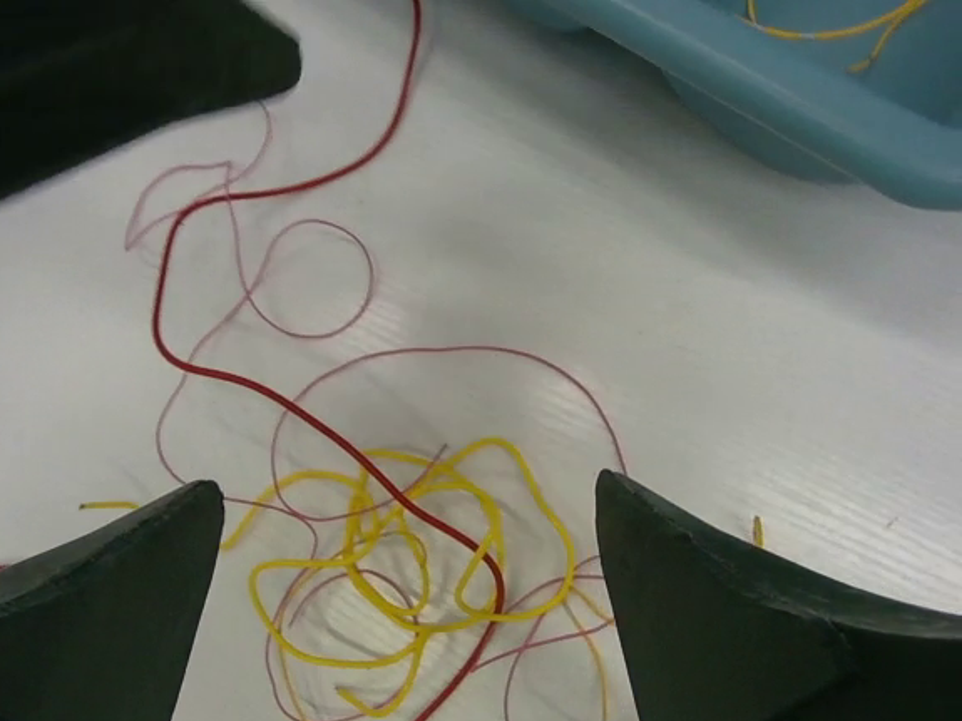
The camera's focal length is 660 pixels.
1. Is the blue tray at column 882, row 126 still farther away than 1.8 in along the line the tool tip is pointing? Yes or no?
Yes
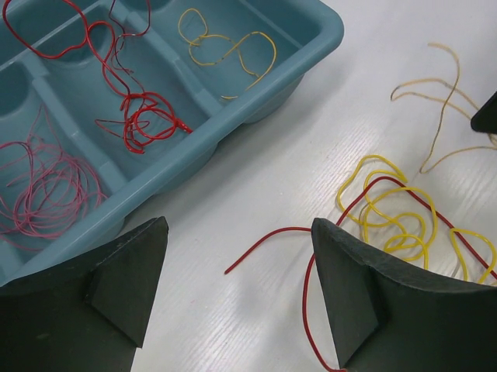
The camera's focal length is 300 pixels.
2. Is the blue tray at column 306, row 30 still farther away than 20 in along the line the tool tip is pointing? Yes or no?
No
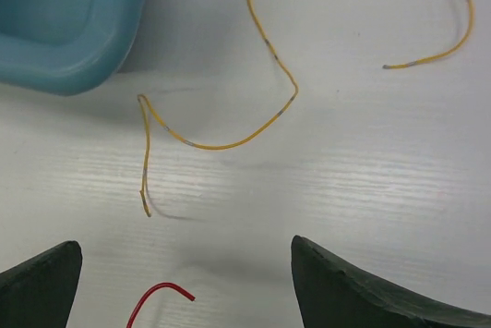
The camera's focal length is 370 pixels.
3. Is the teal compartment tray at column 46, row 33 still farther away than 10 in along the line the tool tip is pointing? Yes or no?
No
